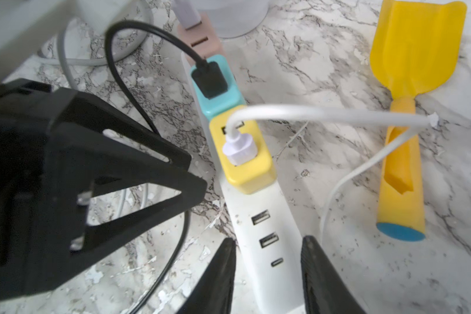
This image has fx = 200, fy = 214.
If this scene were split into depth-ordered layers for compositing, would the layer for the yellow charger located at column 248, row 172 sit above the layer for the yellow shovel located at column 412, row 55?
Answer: Yes.
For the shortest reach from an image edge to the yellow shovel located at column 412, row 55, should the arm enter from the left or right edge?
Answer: Right.
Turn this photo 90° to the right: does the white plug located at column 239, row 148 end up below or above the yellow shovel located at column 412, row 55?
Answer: Above.
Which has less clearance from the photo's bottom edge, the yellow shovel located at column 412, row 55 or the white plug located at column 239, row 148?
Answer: The white plug.
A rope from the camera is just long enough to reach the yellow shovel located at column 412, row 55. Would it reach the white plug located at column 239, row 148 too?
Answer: Yes.
